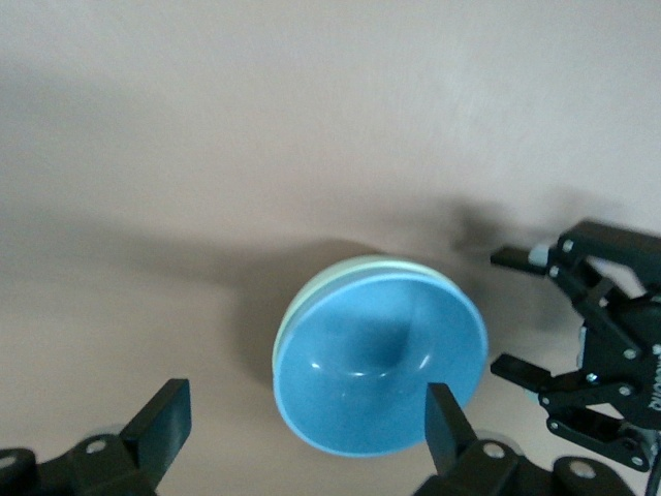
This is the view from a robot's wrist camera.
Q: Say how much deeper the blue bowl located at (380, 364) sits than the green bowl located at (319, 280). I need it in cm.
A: About 5 cm.
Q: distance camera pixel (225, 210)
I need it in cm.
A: About 26 cm.
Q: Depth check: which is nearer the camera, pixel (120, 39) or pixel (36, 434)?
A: Pixel (120, 39).
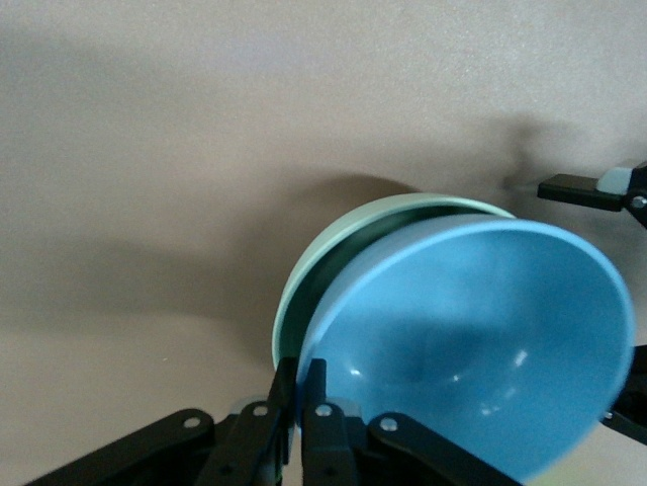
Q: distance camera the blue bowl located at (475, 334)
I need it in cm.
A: About 19 cm.
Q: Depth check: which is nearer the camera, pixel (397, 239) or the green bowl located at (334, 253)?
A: Pixel (397, 239).
